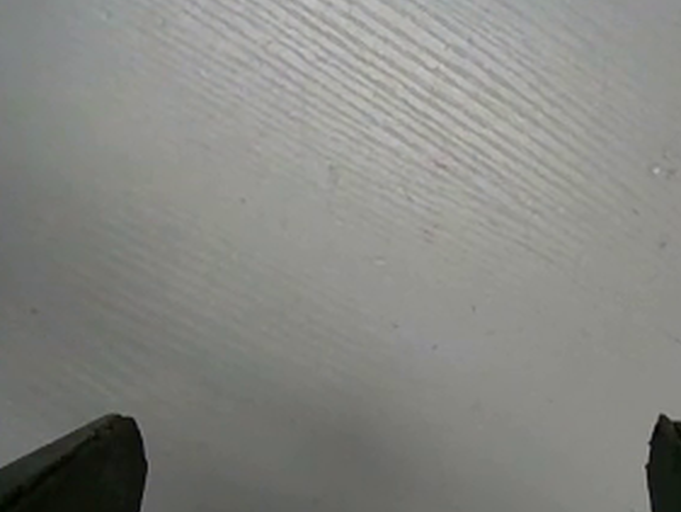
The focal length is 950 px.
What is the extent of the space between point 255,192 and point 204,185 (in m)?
0.02

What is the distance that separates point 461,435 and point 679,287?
0.283ft

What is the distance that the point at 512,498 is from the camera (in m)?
0.30

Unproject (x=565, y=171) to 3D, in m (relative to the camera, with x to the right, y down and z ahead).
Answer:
(0.072, -0.027, 0.301)

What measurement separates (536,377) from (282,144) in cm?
10.9

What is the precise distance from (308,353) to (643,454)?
116mm

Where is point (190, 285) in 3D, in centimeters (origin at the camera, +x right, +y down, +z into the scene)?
(-4.6, 0.9, 30.0)

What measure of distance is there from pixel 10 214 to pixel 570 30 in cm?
18.1

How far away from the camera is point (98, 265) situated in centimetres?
30.0

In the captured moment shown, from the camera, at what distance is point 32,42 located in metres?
0.30

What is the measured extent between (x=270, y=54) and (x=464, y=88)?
2.37 inches

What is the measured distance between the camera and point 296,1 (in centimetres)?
29.7

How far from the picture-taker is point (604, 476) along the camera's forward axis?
0.997 feet

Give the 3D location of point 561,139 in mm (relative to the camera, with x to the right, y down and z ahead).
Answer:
(70, -37, 300)

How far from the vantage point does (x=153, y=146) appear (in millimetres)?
298

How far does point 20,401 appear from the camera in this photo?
0.986ft

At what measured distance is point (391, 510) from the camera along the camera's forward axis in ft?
0.99

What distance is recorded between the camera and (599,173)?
11.84 inches
